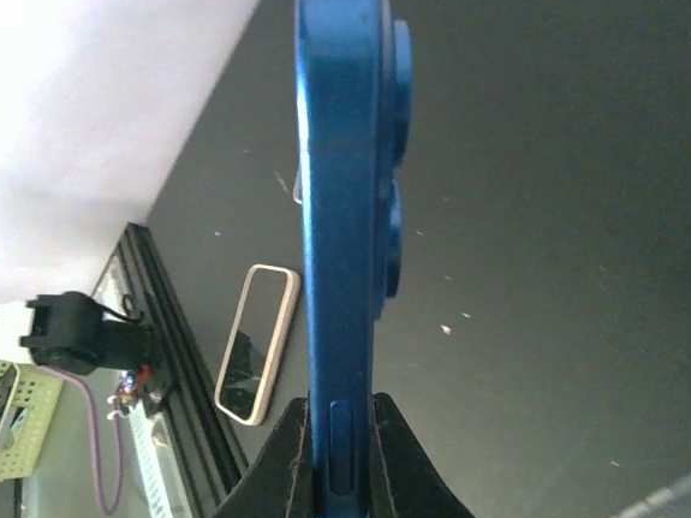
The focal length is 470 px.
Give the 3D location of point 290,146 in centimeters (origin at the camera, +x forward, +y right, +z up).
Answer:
(53.7, -6.4, 12.9)

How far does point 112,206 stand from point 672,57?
815 millimetres

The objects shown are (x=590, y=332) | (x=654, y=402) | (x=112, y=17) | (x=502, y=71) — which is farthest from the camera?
(x=112, y=17)

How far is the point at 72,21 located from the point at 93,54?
49 mm

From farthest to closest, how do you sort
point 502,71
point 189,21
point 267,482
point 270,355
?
1. point 189,21
2. point 270,355
3. point 502,71
4. point 267,482

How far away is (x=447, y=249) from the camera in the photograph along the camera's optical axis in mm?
347

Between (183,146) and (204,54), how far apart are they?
0.15m

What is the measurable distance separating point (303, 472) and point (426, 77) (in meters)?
0.40

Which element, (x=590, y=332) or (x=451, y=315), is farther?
(x=451, y=315)

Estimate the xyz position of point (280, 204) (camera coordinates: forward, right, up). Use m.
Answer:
(0.517, -0.072, 0.060)

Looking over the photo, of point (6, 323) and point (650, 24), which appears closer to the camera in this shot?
point (650, 24)

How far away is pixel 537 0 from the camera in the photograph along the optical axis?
0.35m

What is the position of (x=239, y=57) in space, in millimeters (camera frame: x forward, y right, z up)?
(710, -162, 309)

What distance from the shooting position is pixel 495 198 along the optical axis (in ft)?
1.08

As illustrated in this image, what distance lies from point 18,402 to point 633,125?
97.8 centimetres

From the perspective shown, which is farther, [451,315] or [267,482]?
[451,315]

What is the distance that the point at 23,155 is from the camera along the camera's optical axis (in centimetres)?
71.4

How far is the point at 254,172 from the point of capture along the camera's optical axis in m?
0.58

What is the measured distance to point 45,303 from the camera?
53.9cm

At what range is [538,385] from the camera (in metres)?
0.28

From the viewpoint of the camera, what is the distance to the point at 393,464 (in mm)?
68

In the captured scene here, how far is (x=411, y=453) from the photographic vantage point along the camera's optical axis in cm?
7.1

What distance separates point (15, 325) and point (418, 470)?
594 millimetres
